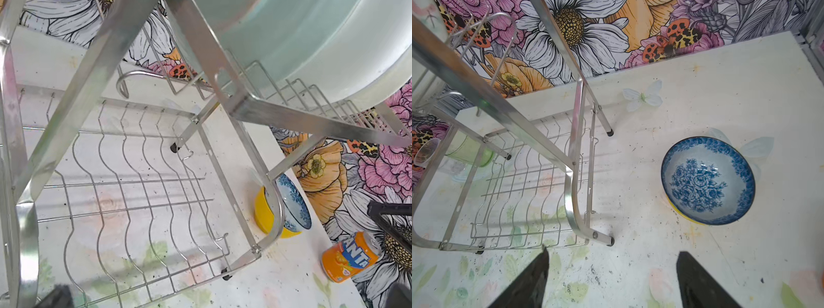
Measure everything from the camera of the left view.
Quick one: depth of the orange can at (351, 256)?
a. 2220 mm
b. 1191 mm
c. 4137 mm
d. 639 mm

d. 639 mm

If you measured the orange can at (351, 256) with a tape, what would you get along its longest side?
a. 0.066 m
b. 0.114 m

b. 0.114 m

